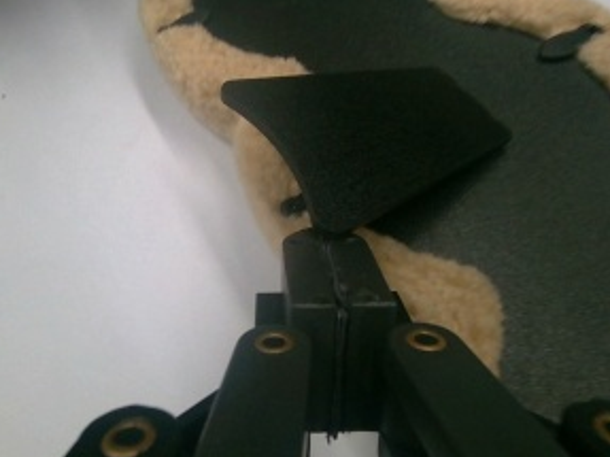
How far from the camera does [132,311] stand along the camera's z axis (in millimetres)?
144

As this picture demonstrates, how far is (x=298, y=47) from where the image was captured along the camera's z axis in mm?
153

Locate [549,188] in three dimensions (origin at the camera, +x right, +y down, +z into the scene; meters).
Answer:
(0.054, -0.009, 0.105)

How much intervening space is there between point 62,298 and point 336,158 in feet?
0.35

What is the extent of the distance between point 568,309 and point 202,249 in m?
0.10

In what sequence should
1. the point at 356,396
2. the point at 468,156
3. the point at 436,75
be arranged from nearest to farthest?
the point at 356,396 < the point at 468,156 < the point at 436,75

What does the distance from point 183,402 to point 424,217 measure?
85 millimetres

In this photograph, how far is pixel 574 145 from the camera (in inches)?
5.20

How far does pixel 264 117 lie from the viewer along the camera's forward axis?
0.09 m

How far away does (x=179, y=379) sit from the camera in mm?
133

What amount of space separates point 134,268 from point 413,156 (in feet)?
0.33

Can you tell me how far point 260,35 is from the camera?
159 mm

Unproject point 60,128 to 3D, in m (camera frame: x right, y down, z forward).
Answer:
(-0.098, -0.040, 0.180)

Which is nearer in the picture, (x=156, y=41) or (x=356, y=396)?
(x=356, y=396)

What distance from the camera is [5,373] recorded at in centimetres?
13.6

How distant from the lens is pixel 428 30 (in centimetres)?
15.7

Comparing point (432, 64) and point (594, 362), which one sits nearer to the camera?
point (594, 362)

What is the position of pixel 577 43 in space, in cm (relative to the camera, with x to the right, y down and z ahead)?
(8.2, -5.6, 14.5)

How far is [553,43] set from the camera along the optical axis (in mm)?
146

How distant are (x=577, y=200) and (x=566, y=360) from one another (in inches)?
1.42

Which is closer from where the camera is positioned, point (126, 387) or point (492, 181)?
point (492, 181)

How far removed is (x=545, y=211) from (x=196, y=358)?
3.94 inches

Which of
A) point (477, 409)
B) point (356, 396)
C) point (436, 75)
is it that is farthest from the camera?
point (436, 75)
